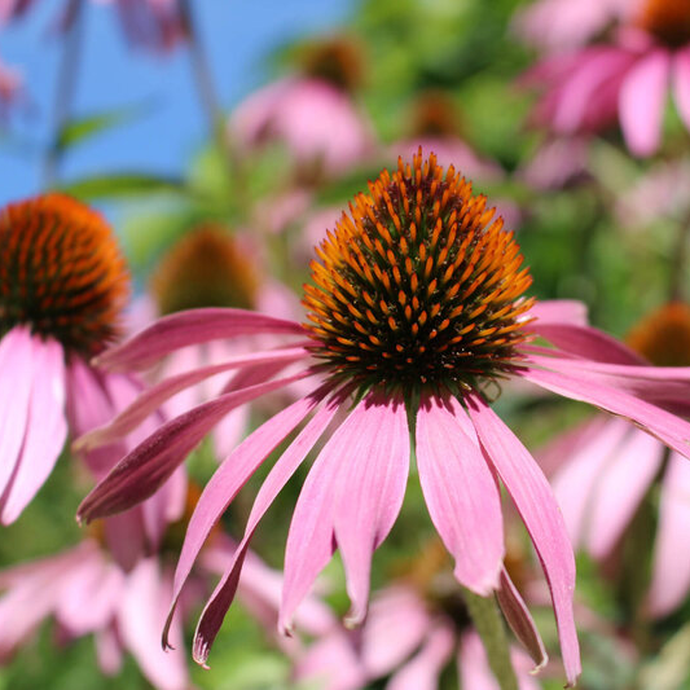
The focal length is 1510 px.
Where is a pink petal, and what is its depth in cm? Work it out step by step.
Pixel: (535, 521)
Edges: (475, 396), (576, 678)
Size in the image = √((576 − 475)² + (678 − 396)²) = 300 px
Real size ≈ 4.0 cm
Depth = focal length × real size / size in the image = 1510 × 4.0 / 300 = 20.1 cm
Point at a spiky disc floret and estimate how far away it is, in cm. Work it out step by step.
Pixel: (417, 285)
Edges: (407, 394), (430, 155)
Size in the image = √((430 − 407)² + (394 − 155)²) = 240 px
Real size ≈ 3.8 cm
Depth = focal length × real size / size in the image = 1510 × 3.8 / 240 = 23.9 cm
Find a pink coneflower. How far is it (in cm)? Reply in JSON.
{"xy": [426, 367], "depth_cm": 23.3}
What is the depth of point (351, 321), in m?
0.237
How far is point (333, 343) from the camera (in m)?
0.236
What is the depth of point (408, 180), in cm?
24.4
